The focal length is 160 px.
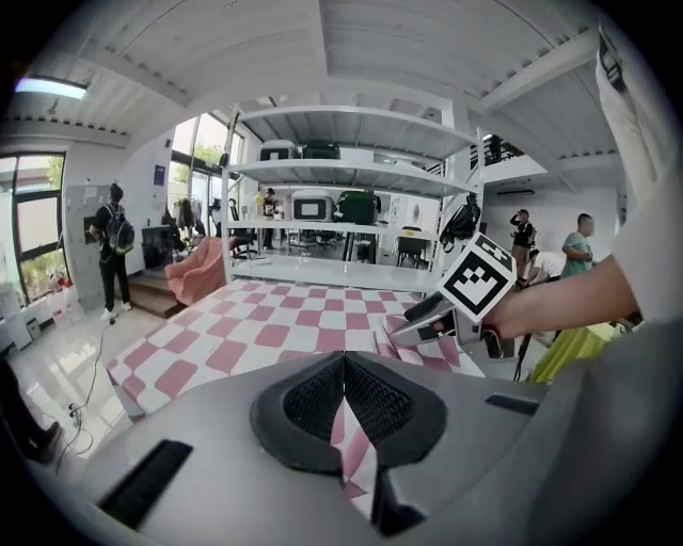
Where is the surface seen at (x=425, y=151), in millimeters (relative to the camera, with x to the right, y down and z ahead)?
(827, -1208, 1293)

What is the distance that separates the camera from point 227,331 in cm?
34.1

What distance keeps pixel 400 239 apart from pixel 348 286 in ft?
5.600

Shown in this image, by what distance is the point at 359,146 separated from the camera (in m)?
1.380

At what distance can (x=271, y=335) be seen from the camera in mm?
354

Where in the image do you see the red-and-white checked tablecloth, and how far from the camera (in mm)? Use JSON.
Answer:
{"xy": [287, 325], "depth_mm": 399}

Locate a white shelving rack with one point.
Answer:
(352, 171)

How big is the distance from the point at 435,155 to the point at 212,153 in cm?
624.9

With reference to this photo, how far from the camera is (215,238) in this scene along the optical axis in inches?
67.37

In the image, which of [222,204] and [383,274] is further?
[383,274]

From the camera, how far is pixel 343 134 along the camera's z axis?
1198 mm

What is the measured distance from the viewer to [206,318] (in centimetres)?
36.9

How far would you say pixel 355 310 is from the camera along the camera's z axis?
50.5 centimetres

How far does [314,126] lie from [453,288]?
1569mm

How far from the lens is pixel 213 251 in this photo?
5.376 ft

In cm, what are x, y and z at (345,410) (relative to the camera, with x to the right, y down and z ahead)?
(0.3, 21.1, 20.0)

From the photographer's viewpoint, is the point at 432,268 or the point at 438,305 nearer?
the point at 438,305

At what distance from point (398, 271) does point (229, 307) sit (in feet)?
4.798

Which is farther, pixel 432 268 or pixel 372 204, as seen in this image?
pixel 432 268
